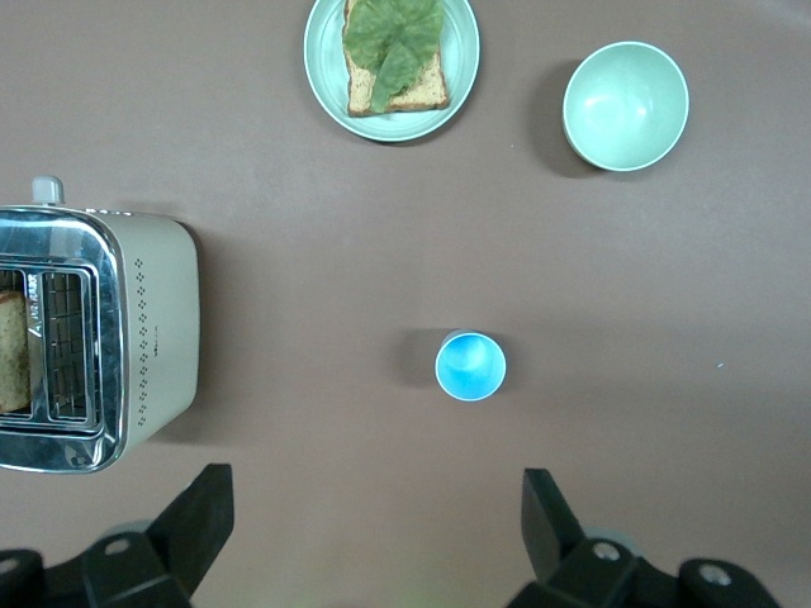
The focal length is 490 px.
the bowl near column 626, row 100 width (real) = 13.4 centimeters
